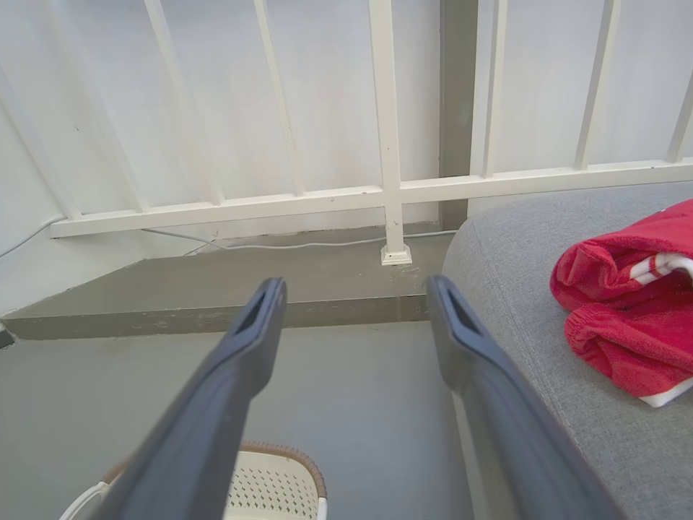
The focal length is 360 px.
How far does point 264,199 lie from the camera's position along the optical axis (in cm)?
79.7

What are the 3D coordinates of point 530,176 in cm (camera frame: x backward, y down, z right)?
(-71.9, -16.9, 37.2)

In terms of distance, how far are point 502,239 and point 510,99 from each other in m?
0.581

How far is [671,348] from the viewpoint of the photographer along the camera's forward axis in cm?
19.8

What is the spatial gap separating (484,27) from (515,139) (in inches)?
10.49

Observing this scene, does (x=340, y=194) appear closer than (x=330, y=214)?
Yes

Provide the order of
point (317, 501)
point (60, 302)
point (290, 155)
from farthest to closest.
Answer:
point (60, 302)
point (290, 155)
point (317, 501)

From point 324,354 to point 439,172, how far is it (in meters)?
0.565

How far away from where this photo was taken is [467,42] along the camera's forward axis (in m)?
0.757

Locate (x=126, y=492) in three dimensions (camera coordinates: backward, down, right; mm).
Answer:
(-52, 35, -33)

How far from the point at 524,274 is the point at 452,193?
0.432 metres

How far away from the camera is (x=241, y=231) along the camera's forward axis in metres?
1.086

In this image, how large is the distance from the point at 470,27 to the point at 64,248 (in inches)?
43.47

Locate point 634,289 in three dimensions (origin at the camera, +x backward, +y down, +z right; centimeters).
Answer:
(-22.3, 1.9, 18.2)

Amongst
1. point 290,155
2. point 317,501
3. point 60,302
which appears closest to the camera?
point 317,501

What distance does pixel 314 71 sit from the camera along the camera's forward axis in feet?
2.772

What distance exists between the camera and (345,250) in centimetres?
91.8

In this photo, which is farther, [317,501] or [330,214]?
[330,214]

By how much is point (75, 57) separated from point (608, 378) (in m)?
0.966

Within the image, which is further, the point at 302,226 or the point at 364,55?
the point at 302,226

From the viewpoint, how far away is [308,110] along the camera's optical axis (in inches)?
35.29

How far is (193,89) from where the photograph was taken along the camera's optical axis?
2.891 ft

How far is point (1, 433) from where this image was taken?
0.655 metres
